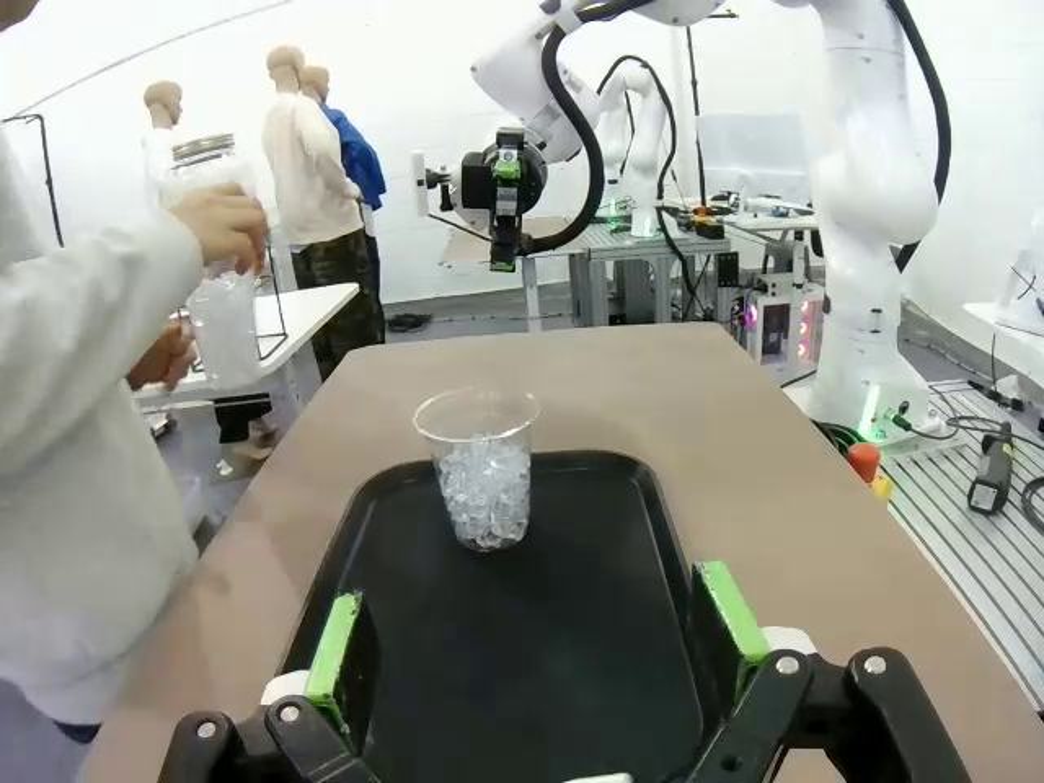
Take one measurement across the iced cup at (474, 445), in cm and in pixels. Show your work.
Real span ≈ 12.1 cm
Opposite edges: (466, 546), (479, 390)
Span in pixels = √((479 − 466)² + (546 − 390)²) = 157 px
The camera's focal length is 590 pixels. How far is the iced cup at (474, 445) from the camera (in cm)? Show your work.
Distance from the camera = focal length × real span ÷ span in pixels = 590 × 12.1 ÷ 157 = 45.5 cm
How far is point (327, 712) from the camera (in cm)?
9.8
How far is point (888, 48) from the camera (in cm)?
52.7
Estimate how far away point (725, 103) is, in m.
3.434
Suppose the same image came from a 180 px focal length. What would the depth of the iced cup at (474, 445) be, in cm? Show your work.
Distance from the camera = focal length × real span ÷ span in pixels = 180 × 12.1 ÷ 157 = 13.9 cm
